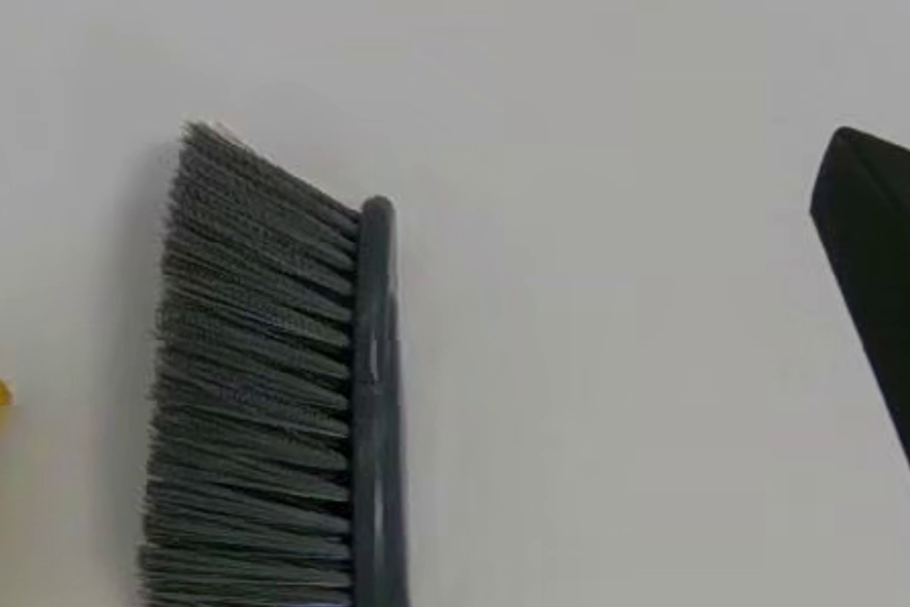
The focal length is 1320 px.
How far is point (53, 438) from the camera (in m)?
0.424
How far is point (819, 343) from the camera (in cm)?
39.6
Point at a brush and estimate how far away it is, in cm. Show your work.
Position in the image: (275, 477)
Edge pixels: (139, 569), (401, 520)
Size in the image = sqrt((401 - 139)^2 + (569 - 520)^2) = 267 px
Actual size: about 7.6 cm
Distance = focal length * actual size / size in the image = 1320 * 7.6 / 267 = 37.6 cm
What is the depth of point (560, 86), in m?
0.445
